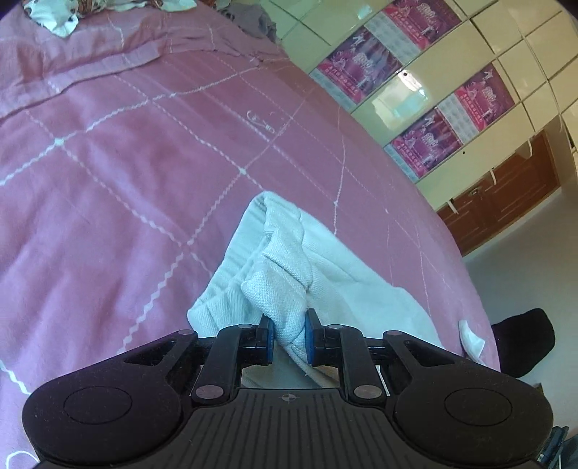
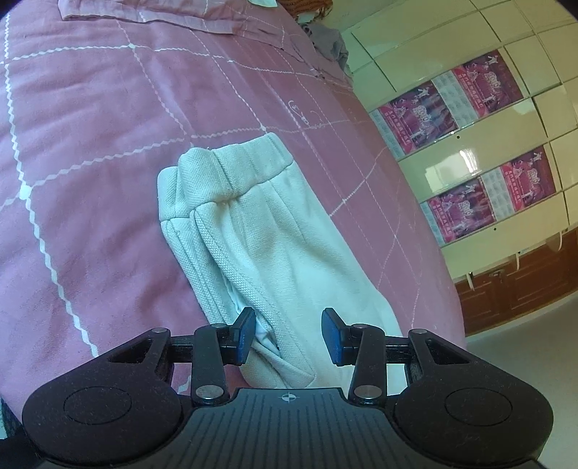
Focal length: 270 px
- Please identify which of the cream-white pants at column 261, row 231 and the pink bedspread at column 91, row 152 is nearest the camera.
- The pink bedspread
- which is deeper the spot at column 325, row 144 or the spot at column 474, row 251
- The spot at column 474, row 251
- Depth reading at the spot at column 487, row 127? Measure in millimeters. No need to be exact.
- Around 1360mm
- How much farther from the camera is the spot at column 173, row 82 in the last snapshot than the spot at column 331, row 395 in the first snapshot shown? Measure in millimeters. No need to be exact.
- 173mm
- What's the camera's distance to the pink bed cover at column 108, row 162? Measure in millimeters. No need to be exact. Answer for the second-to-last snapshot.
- Around 184mm
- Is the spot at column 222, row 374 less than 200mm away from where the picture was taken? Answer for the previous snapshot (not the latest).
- Yes
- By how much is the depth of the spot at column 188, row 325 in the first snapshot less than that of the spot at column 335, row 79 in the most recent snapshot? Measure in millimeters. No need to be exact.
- 832mm
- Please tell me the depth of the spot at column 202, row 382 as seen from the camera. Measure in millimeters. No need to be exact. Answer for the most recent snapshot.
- Around 66mm
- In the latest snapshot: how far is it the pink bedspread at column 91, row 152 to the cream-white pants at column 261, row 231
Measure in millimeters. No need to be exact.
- Around 148mm
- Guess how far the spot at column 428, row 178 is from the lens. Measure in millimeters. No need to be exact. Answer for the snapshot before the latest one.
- Around 1931mm
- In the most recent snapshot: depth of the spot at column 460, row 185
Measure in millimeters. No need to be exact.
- Around 1656mm
